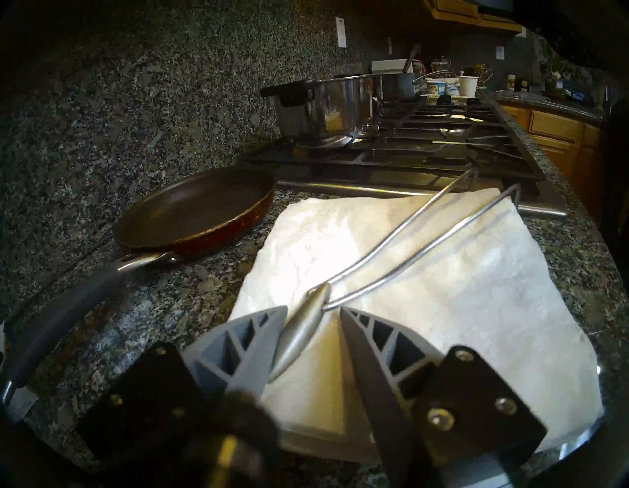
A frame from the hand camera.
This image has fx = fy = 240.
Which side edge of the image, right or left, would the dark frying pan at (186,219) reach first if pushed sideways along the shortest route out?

Left.

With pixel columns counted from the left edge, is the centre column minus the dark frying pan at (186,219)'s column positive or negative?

Positive.

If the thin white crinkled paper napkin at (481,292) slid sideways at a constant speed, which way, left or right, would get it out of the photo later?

Left.

